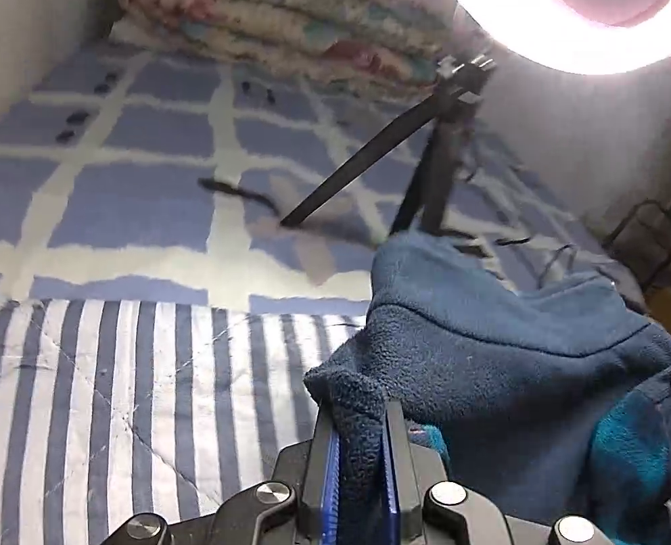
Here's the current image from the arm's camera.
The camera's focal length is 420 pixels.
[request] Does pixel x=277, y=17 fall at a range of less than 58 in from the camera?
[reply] Yep
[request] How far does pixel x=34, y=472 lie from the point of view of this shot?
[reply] 5.1 in
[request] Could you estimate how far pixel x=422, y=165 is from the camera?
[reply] 11.4 in
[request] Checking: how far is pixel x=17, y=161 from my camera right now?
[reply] 11.6 in
